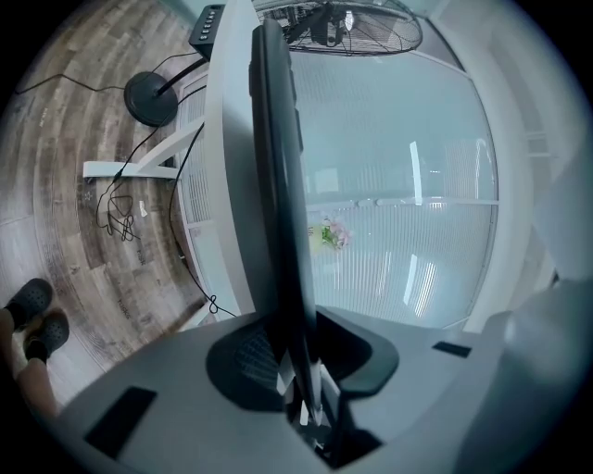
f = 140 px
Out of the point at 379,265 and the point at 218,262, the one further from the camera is the point at 218,262.
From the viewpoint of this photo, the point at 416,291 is 70.7 cm away.
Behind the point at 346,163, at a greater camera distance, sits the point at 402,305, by 15.2 cm.
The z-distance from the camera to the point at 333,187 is 62.5 cm.
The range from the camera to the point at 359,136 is 54.3 cm.
